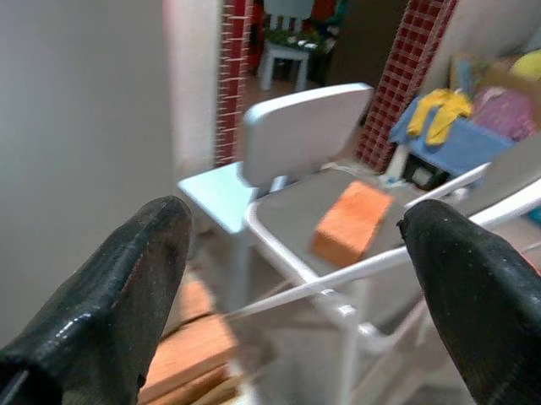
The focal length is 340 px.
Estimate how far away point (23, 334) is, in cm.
5.5
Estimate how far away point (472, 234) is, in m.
0.075
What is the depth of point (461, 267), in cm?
7.3
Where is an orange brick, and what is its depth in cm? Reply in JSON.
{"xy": [347, 229], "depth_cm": 64.4}
